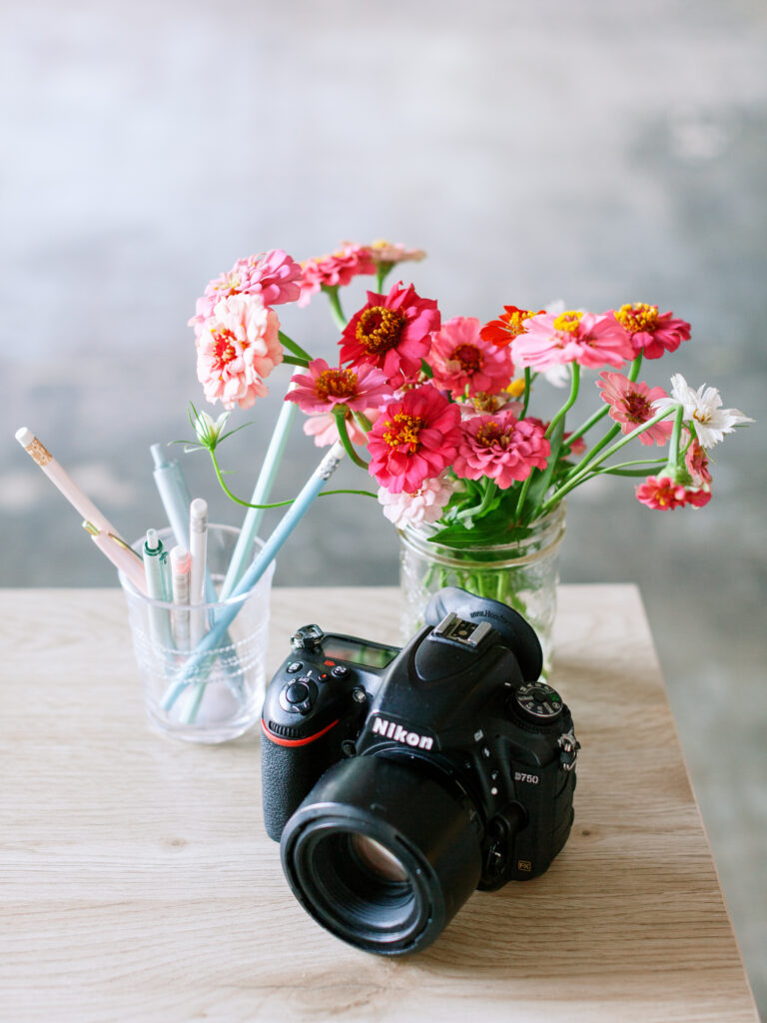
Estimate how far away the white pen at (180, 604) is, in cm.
65.1
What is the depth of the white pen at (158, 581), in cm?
65.7
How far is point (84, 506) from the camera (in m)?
0.653
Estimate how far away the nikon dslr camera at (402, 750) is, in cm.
55.7
